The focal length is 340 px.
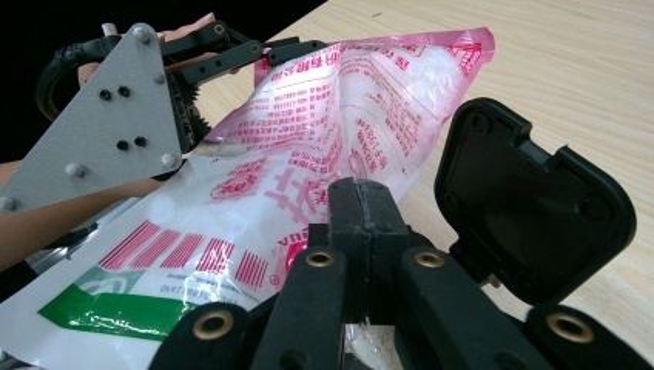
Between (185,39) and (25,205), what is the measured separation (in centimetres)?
11.2

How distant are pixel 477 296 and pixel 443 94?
136 millimetres

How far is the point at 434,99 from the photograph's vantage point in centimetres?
17.3

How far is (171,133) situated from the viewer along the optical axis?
151mm

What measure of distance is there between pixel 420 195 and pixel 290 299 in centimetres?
24.6

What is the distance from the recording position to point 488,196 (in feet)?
0.47

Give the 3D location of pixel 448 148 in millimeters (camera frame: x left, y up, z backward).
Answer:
(-56, 17, -154)

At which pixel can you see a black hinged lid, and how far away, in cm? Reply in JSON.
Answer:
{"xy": [532, 224], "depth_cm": 12.6}

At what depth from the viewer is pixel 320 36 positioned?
1.573ft

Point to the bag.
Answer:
(309,131)

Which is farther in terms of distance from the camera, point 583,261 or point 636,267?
point 636,267

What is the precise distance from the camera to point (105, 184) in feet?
0.49

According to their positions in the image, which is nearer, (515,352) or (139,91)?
(515,352)

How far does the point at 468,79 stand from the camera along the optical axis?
182mm

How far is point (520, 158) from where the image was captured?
0.390ft

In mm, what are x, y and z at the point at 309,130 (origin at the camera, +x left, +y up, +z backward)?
(8, 27, -163)

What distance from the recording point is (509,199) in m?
0.13

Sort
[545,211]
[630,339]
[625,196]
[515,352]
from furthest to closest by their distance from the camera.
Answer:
1. [630,339]
2. [545,211]
3. [625,196]
4. [515,352]

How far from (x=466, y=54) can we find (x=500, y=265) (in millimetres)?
114
